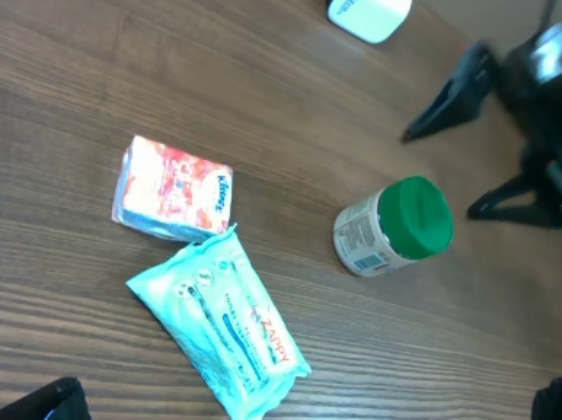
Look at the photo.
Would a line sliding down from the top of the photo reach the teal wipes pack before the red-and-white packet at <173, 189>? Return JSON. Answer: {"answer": "no"}
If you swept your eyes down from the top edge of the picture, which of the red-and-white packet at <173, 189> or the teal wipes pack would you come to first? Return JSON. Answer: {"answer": "the red-and-white packet"}
